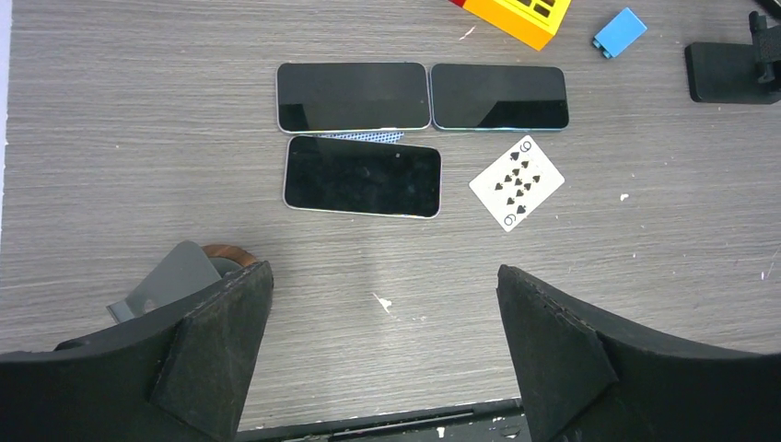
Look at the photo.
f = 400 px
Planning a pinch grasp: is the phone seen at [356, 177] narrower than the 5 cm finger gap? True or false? false
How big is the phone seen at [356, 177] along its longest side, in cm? around 14.6 cm
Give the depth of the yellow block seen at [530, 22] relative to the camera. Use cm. around 40.0 cm
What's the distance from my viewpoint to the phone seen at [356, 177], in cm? around 37.5 cm
